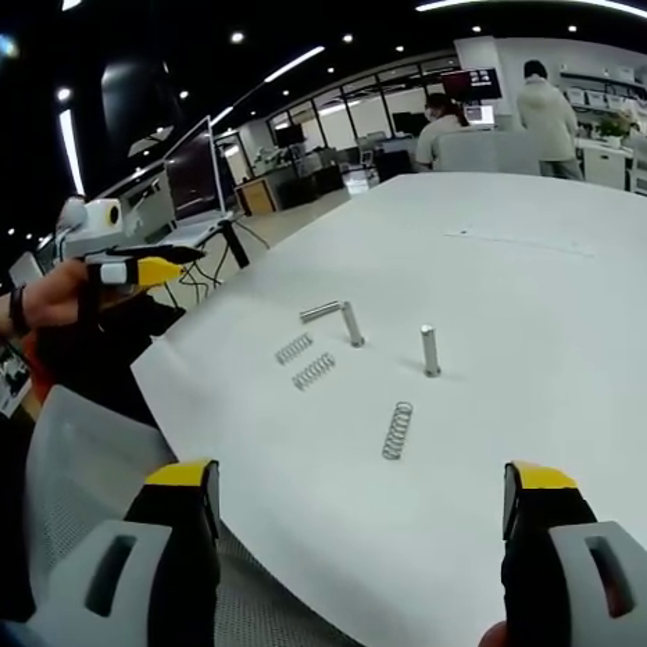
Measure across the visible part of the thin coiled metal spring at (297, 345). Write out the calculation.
True size ≈ 5.2 cm
Opposite edges: (278, 360), (310, 337)
Size in the image = √((310 - 278)² + (360 - 337)²) = 39 px
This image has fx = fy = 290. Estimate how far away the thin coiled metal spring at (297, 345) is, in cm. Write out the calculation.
Distance from the camera = focal length · true size / size in the image = 290 · 5.2 / 39 = 38.7 cm
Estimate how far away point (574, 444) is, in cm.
18.4
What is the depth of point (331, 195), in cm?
464.9
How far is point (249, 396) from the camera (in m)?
0.337
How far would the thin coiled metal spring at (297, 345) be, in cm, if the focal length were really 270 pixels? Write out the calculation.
Distance from the camera = focal length · true size / size in the image = 270 · 5.2 / 39 = 36.0 cm
